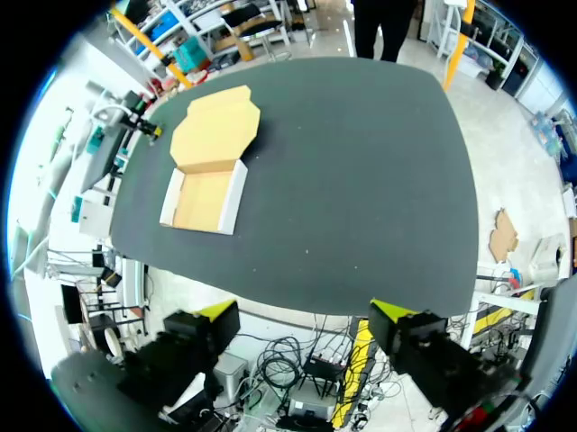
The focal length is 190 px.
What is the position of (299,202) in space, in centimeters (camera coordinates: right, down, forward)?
(-0.3, -5.0, 33.6)

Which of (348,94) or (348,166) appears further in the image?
(348,94)

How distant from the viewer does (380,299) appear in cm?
28.2

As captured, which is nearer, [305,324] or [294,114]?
[294,114]

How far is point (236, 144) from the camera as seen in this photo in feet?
1.076

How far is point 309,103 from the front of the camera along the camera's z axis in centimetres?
37.5

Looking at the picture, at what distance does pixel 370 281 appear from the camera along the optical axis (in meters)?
0.291

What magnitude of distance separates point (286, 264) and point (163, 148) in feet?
1.883

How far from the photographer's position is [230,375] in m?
0.744

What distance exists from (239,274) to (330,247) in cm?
17.7

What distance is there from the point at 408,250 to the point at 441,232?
0.256 feet

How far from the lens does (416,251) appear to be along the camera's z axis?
0.924ft

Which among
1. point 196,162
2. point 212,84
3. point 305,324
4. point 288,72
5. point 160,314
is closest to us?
point 196,162

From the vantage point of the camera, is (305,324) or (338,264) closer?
(338,264)

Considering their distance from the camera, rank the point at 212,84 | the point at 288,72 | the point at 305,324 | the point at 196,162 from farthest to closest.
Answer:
the point at 305,324 → the point at 212,84 → the point at 288,72 → the point at 196,162

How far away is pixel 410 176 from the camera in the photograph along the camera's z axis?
303mm

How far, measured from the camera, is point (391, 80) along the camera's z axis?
1.138 ft

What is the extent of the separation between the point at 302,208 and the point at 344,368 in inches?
38.44

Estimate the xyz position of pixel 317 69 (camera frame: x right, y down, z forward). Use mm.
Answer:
(47, -468, 397)

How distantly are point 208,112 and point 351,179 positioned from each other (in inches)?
14.02

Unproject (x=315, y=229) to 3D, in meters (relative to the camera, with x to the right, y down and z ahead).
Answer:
(0.025, -0.002, 0.322)

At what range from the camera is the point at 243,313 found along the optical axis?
0.996 m

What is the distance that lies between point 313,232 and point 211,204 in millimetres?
229
